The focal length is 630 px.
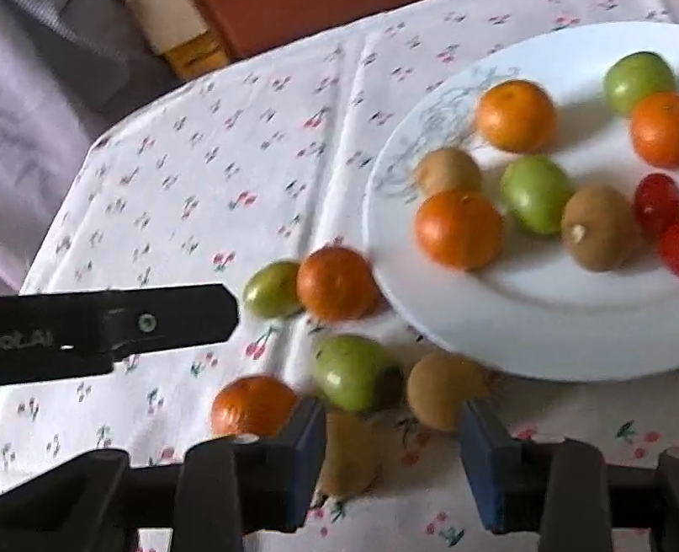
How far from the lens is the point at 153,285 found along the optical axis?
1.114ft

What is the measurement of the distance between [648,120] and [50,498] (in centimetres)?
23.1

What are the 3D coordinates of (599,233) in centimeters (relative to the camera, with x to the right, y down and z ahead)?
(8.8, -1.4, 20.0)

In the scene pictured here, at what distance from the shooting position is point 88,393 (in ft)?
1.006

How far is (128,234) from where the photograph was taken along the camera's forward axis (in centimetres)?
38.6

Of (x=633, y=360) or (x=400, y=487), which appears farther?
(x=400, y=487)

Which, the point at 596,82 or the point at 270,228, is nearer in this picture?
the point at 596,82

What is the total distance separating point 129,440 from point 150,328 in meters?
0.129

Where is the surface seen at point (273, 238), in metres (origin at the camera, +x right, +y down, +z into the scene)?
(-0.033, -0.019, 0.317)

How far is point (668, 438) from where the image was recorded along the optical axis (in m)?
0.169

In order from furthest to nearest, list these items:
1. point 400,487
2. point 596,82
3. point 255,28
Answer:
1. point 255,28
2. point 596,82
3. point 400,487

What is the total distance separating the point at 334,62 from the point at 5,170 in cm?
43.6

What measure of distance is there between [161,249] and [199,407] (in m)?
0.124

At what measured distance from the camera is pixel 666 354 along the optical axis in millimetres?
175

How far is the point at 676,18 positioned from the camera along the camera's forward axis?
0.288 m

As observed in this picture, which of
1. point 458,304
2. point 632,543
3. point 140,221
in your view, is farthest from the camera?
point 140,221

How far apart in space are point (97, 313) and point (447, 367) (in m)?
0.112

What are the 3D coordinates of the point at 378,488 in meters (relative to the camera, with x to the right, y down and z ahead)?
(0.012, 0.072, 0.205)

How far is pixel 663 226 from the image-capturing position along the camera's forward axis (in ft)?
0.658

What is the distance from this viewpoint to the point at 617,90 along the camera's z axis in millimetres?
241

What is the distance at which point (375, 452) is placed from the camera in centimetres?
20.6

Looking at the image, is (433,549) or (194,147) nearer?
(433,549)

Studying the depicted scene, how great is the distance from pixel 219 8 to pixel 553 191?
1.051 feet
